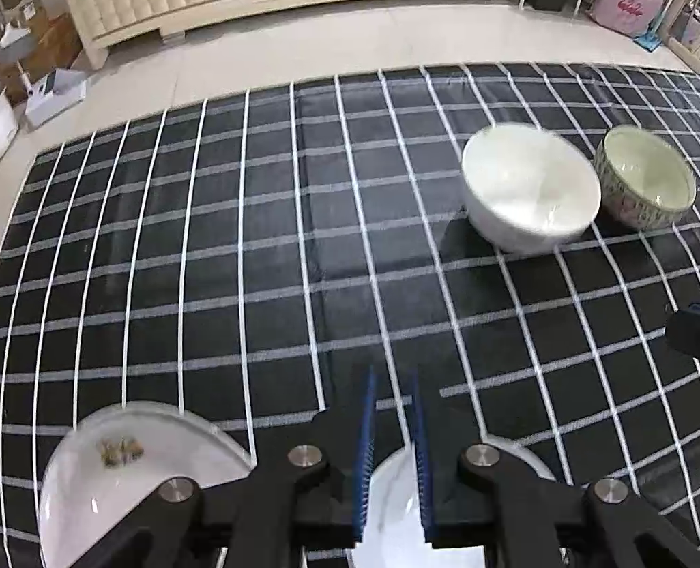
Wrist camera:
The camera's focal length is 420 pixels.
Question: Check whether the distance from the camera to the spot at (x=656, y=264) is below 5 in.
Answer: No

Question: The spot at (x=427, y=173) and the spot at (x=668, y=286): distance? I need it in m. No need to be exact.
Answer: The 3D distance between the spot at (x=427, y=173) and the spot at (x=668, y=286) comes to 0.24 m.

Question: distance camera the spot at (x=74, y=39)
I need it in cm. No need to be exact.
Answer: The estimated depth of the spot at (x=74, y=39) from the camera is 131 cm.

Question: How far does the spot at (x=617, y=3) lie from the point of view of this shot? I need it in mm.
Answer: The camera is separated from the spot at (x=617, y=3) by 1181 mm.

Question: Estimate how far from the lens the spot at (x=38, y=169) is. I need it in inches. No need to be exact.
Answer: The estimated depth of the spot at (x=38, y=169) from the camera is 16 in.

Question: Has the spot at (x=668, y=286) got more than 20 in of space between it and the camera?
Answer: No

